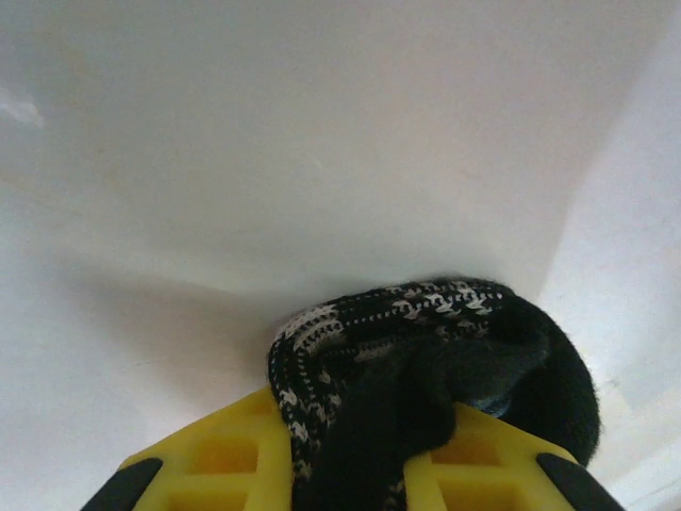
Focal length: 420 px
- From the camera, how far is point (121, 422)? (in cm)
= 9.6
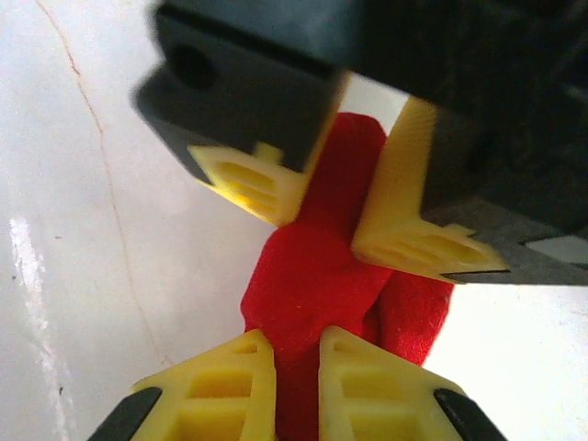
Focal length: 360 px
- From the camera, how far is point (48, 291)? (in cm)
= 10.3
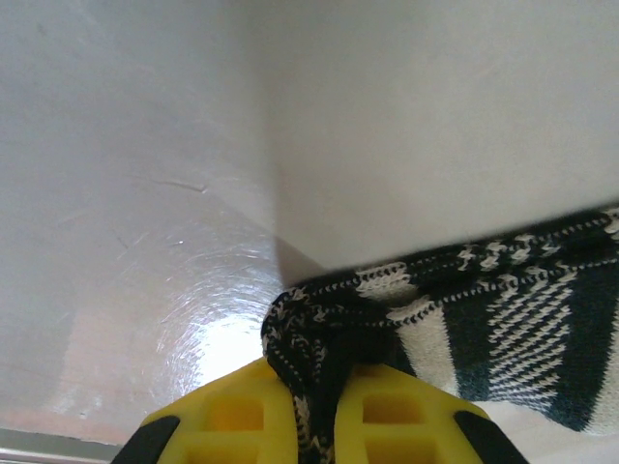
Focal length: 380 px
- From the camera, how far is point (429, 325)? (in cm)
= 8.1
